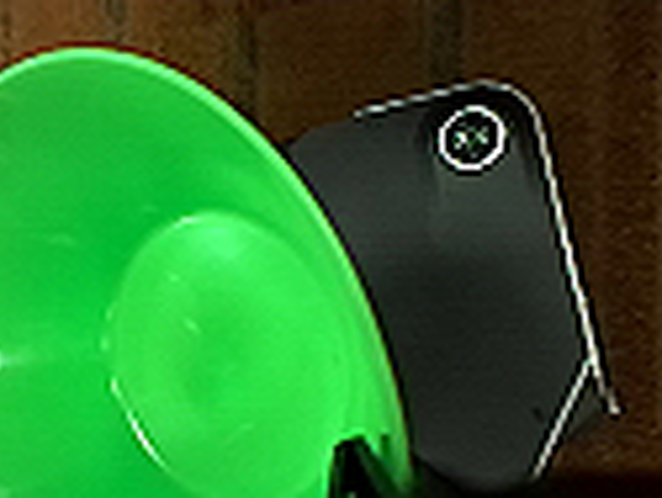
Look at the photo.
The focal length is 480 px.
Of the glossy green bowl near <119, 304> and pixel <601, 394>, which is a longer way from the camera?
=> pixel <601, 394>
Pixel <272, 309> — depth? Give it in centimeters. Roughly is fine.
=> 16 centimeters
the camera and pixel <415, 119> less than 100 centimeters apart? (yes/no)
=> yes
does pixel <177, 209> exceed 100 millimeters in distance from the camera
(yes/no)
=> yes
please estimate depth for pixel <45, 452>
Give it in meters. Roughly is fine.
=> 0.17 meters
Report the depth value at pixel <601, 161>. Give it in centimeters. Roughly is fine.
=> 66 centimeters
